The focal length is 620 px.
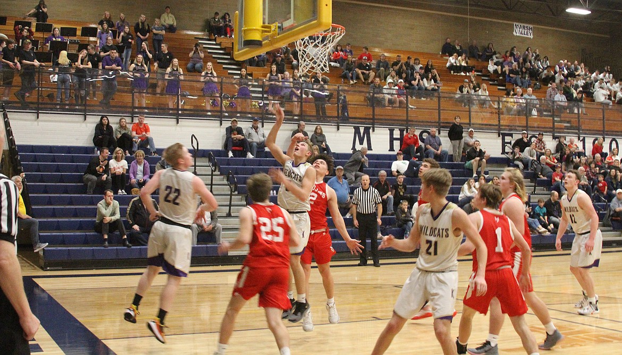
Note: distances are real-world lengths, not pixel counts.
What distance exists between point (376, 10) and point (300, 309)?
960 inches

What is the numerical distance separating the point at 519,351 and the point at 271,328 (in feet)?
8.34

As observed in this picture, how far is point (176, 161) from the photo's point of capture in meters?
5.93

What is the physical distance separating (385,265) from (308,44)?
19.8 feet

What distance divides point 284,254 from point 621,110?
20.9m

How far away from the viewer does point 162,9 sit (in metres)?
24.9

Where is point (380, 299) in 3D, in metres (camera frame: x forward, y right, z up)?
(8.60, 0.97, -1.68)

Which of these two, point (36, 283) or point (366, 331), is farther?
point (36, 283)

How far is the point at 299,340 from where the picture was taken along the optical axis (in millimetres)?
6141

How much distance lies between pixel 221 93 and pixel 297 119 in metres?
2.23

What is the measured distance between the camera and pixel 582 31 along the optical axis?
33.2m

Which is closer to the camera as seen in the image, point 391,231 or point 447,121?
point 391,231

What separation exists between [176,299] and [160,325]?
2933 millimetres

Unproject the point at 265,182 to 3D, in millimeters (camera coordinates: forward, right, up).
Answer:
(4844, -358, -35)

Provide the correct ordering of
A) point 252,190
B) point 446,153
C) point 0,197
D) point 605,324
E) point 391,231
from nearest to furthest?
point 0,197, point 252,190, point 605,324, point 391,231, point 446,153

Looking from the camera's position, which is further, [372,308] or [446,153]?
[446,153]

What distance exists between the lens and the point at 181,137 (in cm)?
1614

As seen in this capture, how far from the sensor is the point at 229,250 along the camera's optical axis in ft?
16.1

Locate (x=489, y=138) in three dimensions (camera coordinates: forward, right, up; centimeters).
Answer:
(2006, 574, 126)

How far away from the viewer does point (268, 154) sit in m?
16.6

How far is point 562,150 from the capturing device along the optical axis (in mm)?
19844

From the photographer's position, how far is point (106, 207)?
12.0m

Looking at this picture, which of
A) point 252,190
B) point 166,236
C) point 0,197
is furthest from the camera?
point 166,236
